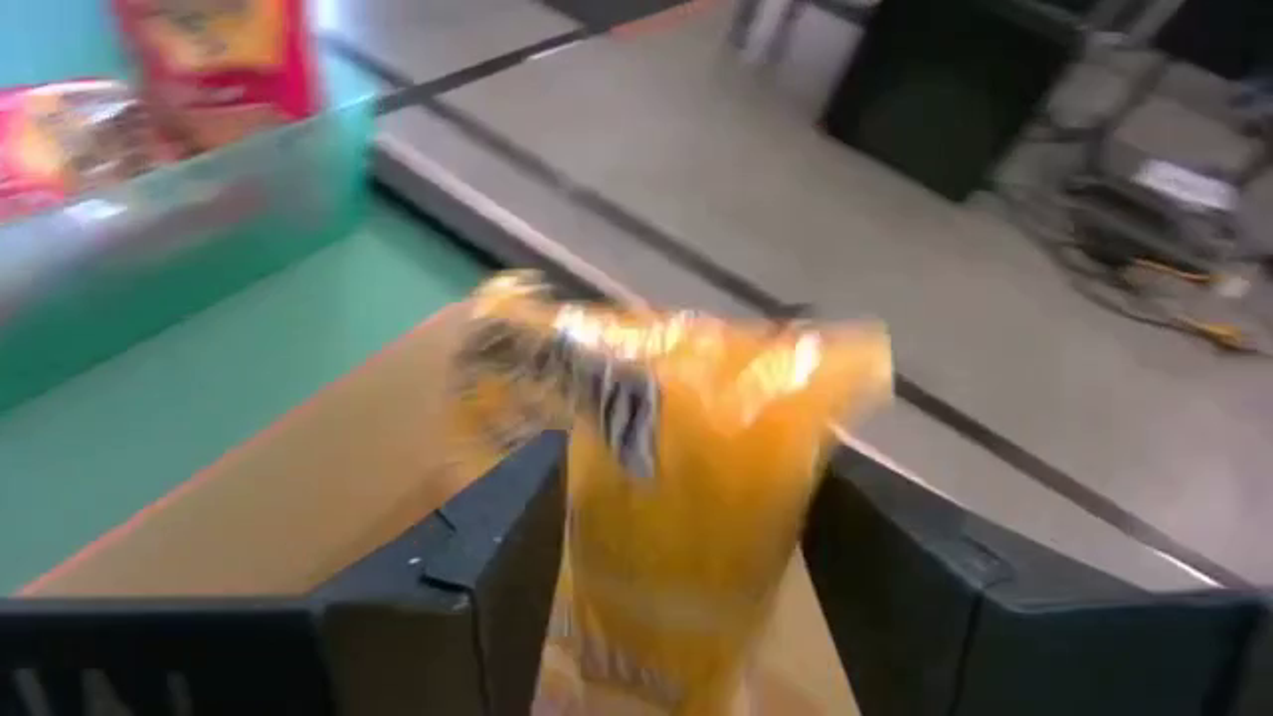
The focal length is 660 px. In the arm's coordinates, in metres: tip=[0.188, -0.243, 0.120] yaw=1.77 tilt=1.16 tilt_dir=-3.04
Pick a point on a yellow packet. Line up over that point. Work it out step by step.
Yellow packet: at (685, 496)
Going straight down, the gripper lands at: (696, 470)
Gap right in the picture ≈ -0.006 m
Gap up in the picture ≈ -0.016 m
Picture right, in the arm's axes = (cos(yaw), sin(yaw)) = (cos(1.77), sin(1.77)) = (-0.198, 0.980)
Picture up, in the arm's axes = (-sin(yaw), cos(yaw)) = (-0.980, -0.198)
Move = gap right × picture right + gap up × picture up = -0.006 × (-0.198, 0.980) + (-0.016) × (-0.980, -0.198) = (0.017, -0.003) m
Target = tip + move = (0.188, -0.243) + (0.017, -0.003) = (0.205, -0.246) m
Length of the move = √(0.017² + (-0.003)²) = 0.017 m
Lined up to begin with (within 0.02 m)? 0.017 < 0.02, so yes
